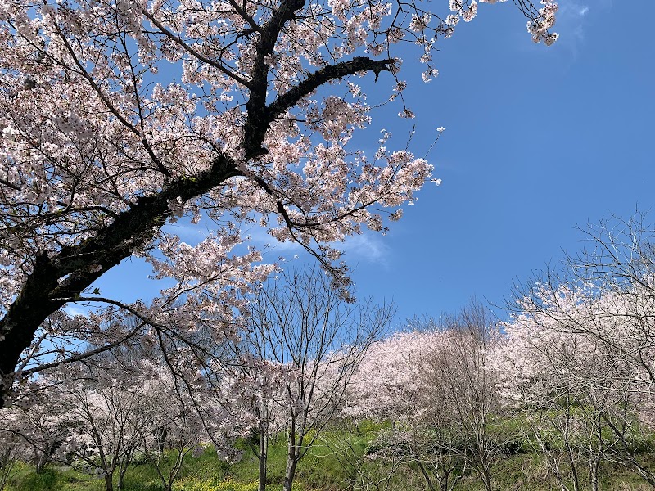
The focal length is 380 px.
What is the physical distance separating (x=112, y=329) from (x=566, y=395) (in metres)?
8.11

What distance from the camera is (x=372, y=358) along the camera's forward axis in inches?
860

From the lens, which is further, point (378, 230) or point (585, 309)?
point (585, 309)

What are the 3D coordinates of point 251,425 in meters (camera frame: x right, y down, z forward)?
(-1.03, 2.44, 5.13)

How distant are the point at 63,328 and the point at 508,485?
42.4ft

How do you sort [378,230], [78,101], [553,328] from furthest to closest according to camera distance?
[553,328] > [378,230] > [78,101]

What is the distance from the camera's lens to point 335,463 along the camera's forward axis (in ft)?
51.2

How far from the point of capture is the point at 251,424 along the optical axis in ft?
16.8

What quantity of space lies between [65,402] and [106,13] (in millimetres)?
9518

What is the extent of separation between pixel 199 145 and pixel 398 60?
252 centimetres

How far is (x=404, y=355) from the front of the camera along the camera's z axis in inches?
638

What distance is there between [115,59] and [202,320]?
3.20m

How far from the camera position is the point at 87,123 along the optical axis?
9.22 ft

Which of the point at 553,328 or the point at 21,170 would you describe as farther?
the point at 553,328

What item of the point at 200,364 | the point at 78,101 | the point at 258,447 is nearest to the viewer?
the point at 78,101

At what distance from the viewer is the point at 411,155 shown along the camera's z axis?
17.8ft

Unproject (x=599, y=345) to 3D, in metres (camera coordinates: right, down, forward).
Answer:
(6.14, 2.26, 8.54)

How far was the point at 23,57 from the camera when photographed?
140 inches

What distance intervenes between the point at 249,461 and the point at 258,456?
10.3 m

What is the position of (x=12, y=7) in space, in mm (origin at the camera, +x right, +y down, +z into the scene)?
(-2459, -1858, 2959)

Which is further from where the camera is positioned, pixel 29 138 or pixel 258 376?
pixel 258 376

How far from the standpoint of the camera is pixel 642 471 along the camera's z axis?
756 centimetres

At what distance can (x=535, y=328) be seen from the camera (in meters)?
10.4
